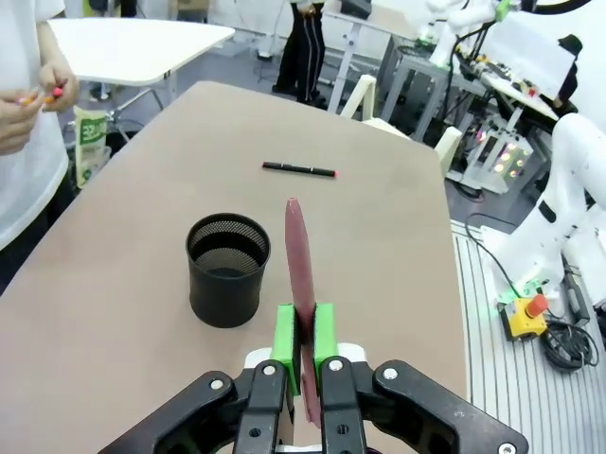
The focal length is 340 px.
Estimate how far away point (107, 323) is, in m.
0.34
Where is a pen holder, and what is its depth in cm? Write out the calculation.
Location: (228, 245)
Opposite edges: (228, 214), (228, 326)
Size in the image = 326 - 214 = 112 px
True size ~ 12.3 cm
Distance from the camera = focal length * true size / size in the image = 340 * 12.3 / 112 = 37.3 cm
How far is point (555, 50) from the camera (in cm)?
157.2
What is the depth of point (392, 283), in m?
0.47
